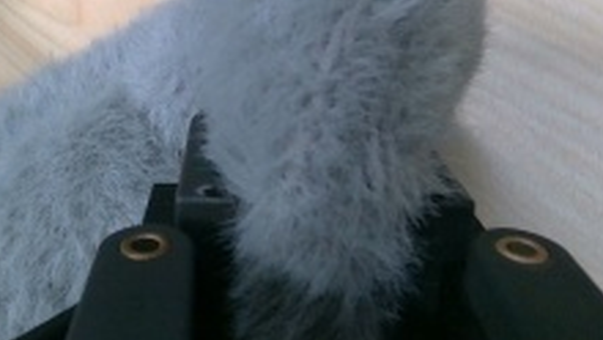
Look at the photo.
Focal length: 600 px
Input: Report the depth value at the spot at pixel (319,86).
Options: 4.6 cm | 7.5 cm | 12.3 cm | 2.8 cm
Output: 7.5 cm
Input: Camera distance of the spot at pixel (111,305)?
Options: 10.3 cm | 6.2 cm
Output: 6.2 cm
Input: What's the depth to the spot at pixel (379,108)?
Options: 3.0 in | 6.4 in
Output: 3.0 in
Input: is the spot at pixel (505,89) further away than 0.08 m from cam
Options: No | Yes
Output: Yes
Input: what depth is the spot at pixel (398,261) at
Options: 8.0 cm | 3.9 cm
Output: 8.0 cm
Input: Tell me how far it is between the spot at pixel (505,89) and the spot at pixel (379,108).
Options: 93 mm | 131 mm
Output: 93 mm
